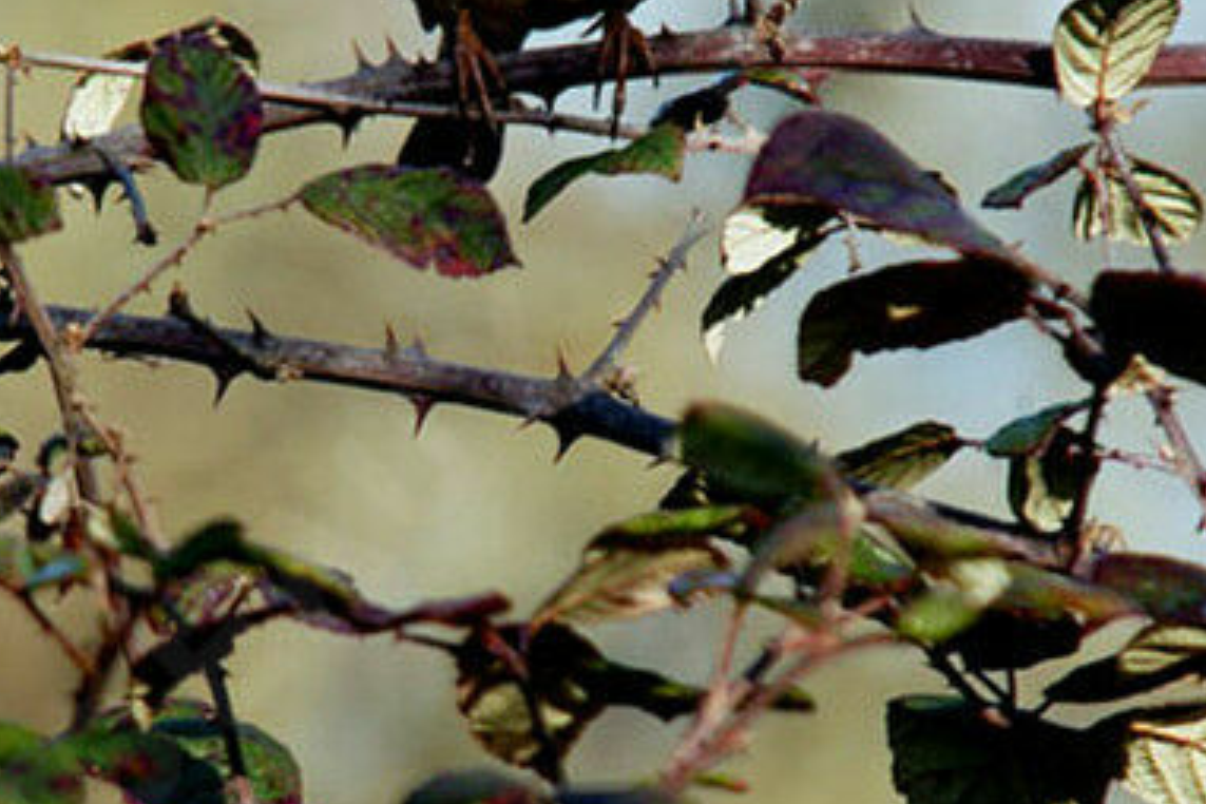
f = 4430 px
**Question:** How long is the green leaf located at [859, 182] physically in cm?
**Answer:** Around 4.6 centimeters.

